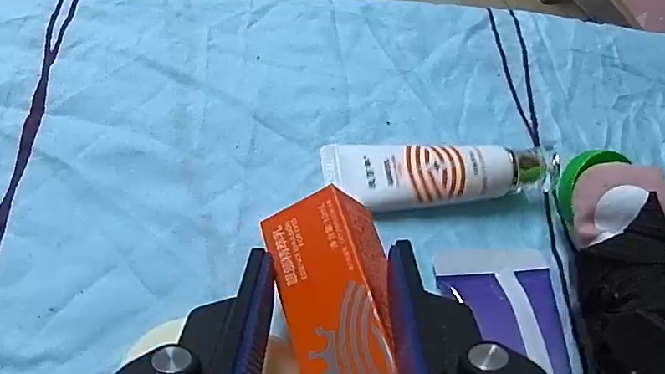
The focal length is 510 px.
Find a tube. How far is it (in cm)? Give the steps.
Location: (383, 175)
Endpoints: (439, 146), (439, 204)
Size in pixels = 204 - 146 = 58 px
Actual size ≈ 2.1 cm
Distance from the camera = focal length * actual size / size in pixels = 510 * 2.1 / 58 = 18.5 cm
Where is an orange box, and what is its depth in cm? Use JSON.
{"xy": [323, 243], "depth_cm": 12.7}
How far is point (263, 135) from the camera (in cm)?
18.5
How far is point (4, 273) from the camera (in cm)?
13.3
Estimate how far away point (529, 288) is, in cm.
16.2
